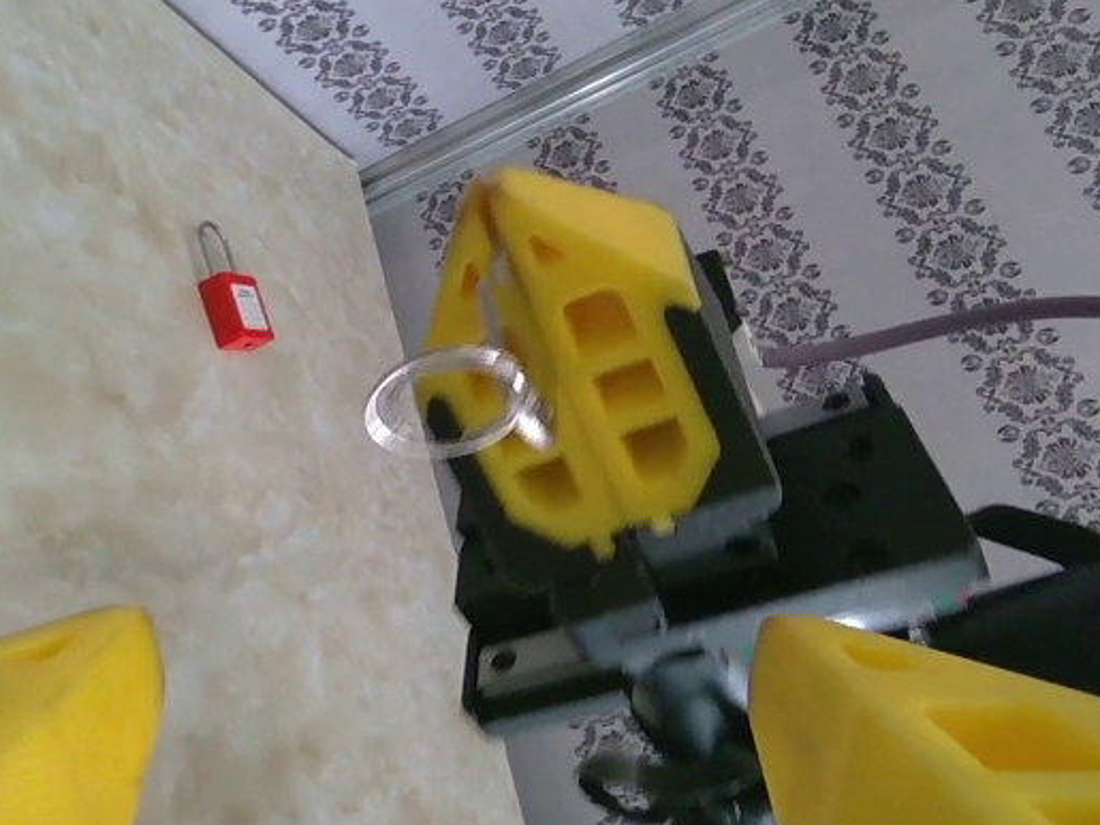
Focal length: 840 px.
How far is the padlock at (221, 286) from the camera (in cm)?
53.9
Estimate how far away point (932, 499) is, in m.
0.146
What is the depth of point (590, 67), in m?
0.829
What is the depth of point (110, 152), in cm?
49.6
